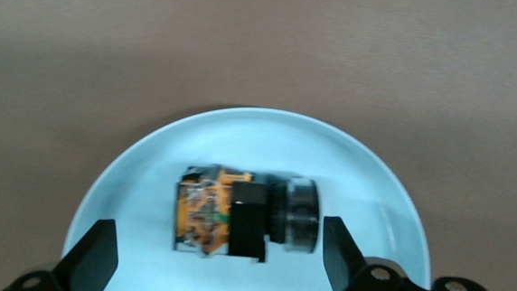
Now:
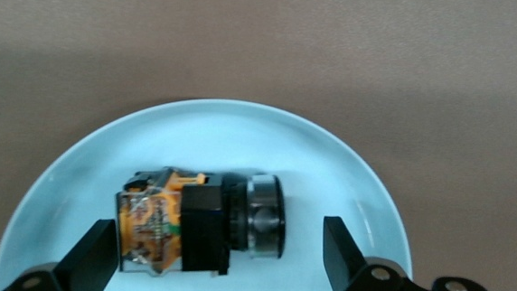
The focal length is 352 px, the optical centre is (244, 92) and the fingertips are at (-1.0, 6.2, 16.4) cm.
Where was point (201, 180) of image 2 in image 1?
[247, 178]
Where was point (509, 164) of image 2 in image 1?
out of view
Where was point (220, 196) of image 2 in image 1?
[264, 193]
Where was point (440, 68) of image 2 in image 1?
[468, 95]
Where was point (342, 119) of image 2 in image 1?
[374, 135]
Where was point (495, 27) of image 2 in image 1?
out of view
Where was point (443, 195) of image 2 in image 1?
[463, 213]
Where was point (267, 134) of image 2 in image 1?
[307, 142]
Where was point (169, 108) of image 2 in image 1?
[223, 114]
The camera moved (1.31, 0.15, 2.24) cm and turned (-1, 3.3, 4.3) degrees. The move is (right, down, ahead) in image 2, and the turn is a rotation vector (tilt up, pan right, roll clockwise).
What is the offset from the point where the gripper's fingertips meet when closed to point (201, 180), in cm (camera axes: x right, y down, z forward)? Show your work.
In image 1: (247, 178)
Lens distortion: small
Corrected for the turn = (247, 178) rotated by (1, -3.3, -4.3) degrees = (233, 172)
Disparity in x = 233 - 201 = 32 px
Pixels from centre = 233 - 244 = -11 px
Depth = (focal length * move right - pixels from centre * move ahead) / disparity = (352 * 1.31 - (-11) * 2.24) / 32 = (461.12 - (-24.64)) / 32 = 485.76 / 32 = 15.2 cm
Right of the camera = (x - centre x) * depth / focal length = (201 - 244) * 15.2 / 352 = -1.9 cm
Down from the camera = (y - centre y) * depth / focal length = (180 - 92) * 15.2 / 352 = 3.8 cm
From the fingertips = (right, down, depth) - fingertips = (-1.9, 3.8, 15.2) - (-1.0, 6.2, 16.4) = (-0.9, -2.4, -1.2) cm
Between the fingers? no
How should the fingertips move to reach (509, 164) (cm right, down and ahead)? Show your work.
In image 1: out of view, so can't triangulate
Depth: about 18.3 cm
Right of the camera: about 14.0 cm
Down from the camera: about 3.8 cm
From the fingertips = (right, down, depth) - fingertips = (14.0, 3.8, 18.3) - (-1.0, 6.2, 16.4) = (15.0, -2.4, 1.9) cm
Between the fingers? no
